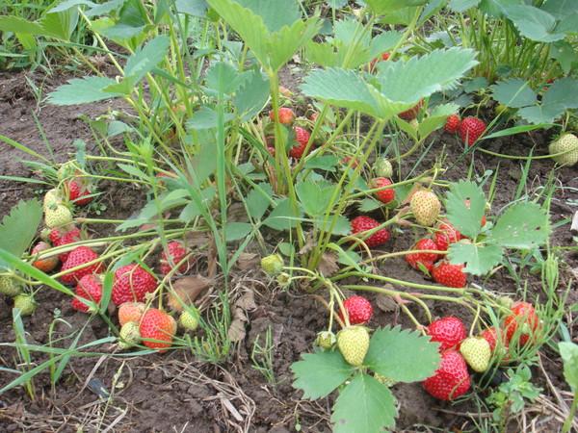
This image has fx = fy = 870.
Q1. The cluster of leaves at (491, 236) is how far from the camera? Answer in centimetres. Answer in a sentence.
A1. The cluster of leaves at (491, 236) sits 65.4 centimetres from the camera.

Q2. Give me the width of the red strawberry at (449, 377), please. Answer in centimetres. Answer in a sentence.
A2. The real-world width of the red strawberry at (449, 377) is close to 2.8 centimetres.

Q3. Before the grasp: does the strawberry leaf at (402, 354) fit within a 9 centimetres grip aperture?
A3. Yes.

